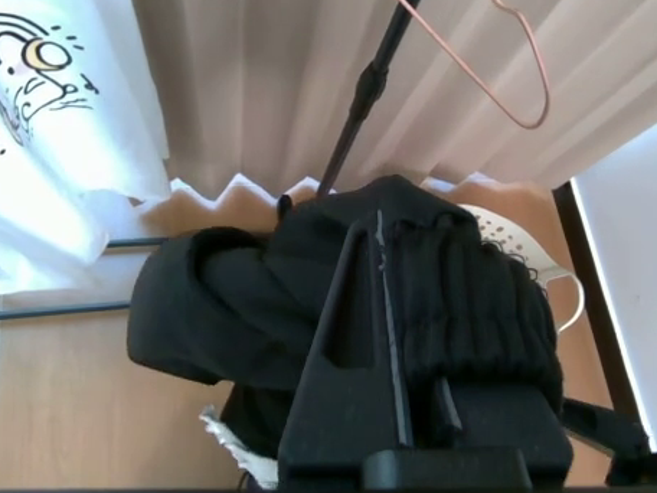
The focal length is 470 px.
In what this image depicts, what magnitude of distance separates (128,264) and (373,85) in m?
0.941

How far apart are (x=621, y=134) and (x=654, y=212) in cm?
23.9

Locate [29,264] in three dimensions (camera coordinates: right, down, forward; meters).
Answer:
(-0.388, 0.024, 0.639)

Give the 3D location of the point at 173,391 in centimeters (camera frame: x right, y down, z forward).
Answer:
(-38.3, 36.0, 119.9)

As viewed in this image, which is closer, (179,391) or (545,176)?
(179,391)

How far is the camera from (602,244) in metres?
1.441

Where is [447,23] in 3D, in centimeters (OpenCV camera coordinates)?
(20.1, -37.7, 78.7)

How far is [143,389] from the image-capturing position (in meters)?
1.187

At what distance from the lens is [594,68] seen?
3.229ft

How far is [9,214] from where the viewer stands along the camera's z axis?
62.2 cm

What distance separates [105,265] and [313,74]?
761mm

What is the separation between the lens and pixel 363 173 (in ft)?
4.295

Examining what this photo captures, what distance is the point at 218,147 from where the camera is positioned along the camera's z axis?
1115 mm

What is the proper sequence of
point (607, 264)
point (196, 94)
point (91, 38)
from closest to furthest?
1. point (91, 38)
2. point (196, 94)
3. point (607, 264)

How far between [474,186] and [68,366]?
4.272ft

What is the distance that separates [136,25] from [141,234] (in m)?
0.736

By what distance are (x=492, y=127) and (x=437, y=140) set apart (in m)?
0.139

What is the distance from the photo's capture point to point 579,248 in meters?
1.538

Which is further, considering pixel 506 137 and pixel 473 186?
pixel 473 186

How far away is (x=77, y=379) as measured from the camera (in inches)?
45.90

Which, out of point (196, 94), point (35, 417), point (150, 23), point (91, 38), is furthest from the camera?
point (35, 417)

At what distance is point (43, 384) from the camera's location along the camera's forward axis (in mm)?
1150

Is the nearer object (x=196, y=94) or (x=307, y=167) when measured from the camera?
(x=196, y=94)
